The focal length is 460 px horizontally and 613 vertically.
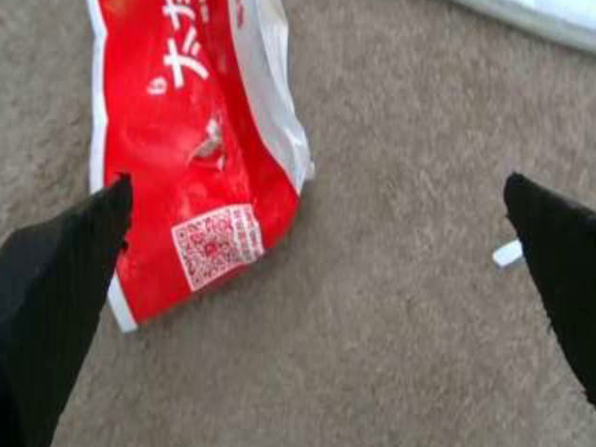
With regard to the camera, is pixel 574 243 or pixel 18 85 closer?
pixel 574 243

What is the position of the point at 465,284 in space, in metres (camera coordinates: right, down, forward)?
(0.083, 0.023, 0.233)

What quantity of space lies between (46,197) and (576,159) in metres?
0.280

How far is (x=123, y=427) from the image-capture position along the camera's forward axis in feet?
0.654

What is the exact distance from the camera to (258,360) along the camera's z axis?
8.37 inches

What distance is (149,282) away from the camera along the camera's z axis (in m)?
0.201

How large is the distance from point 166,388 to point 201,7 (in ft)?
0.451

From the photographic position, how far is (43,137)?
0.222 meters

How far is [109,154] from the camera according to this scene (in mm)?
201

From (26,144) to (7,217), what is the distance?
29mm

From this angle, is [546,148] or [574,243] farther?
[546,148]

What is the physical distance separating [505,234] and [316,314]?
0.347 feet

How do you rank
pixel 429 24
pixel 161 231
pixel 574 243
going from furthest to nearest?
pixel 429 24, pixel 161 231, pixel 574 243

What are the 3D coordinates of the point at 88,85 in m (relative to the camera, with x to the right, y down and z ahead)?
(-0.109, -0.054, 0.231)

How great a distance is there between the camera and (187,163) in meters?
0.206

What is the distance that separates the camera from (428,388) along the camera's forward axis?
0.219 metres

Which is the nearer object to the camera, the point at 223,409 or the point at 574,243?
the point at 574,243

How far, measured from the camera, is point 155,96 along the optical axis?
8.24 inches

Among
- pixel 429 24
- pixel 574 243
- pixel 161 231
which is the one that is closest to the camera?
pixel 574 243

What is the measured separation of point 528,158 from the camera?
0.831ft

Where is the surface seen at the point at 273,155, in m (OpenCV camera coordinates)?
(-0.012, -0.024, 0.214)

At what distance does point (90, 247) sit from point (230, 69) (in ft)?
0.434

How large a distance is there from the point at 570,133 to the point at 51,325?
0.889ft
